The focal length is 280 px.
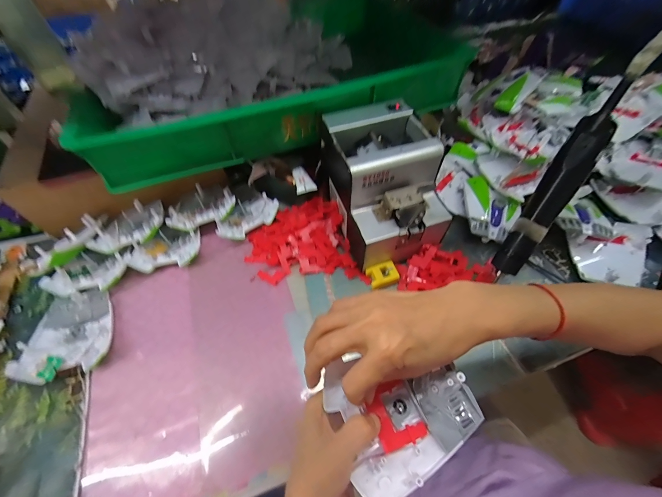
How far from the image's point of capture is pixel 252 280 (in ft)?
1.345

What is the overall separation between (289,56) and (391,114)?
235 millimetres

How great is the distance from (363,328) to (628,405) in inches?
41.83

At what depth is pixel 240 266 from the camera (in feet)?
1.382

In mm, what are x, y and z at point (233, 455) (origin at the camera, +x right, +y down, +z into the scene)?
(-102, 215, 294)

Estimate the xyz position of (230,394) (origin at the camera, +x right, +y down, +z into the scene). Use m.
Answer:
(-0.117, 0.169, 0.328)

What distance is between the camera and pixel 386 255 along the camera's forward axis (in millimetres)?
404

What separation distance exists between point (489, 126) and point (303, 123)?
335 millimetres

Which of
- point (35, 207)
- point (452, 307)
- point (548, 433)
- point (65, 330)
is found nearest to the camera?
point (452, 307)

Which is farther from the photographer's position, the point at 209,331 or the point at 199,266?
the point at 199,266

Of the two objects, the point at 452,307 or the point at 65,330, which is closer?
the point at 452,307

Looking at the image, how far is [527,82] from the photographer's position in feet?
1.551

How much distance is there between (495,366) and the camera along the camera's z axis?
33.8cm

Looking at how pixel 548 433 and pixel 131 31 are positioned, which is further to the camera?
pixel 548 433

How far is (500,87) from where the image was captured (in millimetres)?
489

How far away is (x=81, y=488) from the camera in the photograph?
0.918 feet

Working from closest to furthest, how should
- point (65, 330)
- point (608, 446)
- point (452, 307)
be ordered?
point (452, 307), point (65, 330), point (608, 446)

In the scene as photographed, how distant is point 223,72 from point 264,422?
476mm

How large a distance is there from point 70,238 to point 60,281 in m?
0.064

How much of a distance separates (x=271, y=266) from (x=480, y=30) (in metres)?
0.947

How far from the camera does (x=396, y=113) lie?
378mm

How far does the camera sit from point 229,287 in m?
0.406

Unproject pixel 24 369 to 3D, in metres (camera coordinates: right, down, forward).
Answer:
(-0.352, 0.138, 0.323)
